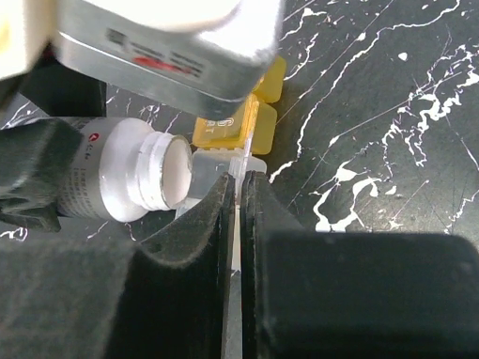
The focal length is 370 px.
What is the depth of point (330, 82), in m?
0.212
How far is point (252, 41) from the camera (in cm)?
6.8
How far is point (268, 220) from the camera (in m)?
0.091
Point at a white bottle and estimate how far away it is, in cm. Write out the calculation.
Pixel: (131, 168)
Endpoints: (122, 221), (129, 119)
Span in the image = √((129 − 122)² + (221 − 119)²) = 102 px
True span ≈ 4.7 cm
Distance from the camera = focal length × true span / span in the image = 370 × 4.7 / 102 = 17.0 cm
